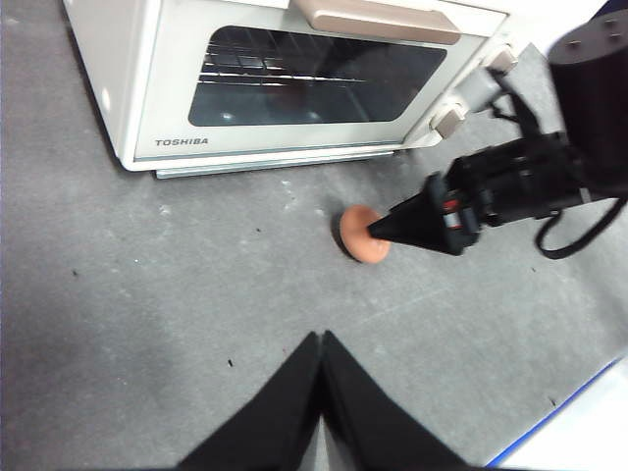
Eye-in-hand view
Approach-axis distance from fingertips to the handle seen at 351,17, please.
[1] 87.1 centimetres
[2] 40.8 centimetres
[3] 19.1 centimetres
3
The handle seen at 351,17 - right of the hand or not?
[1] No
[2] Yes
2
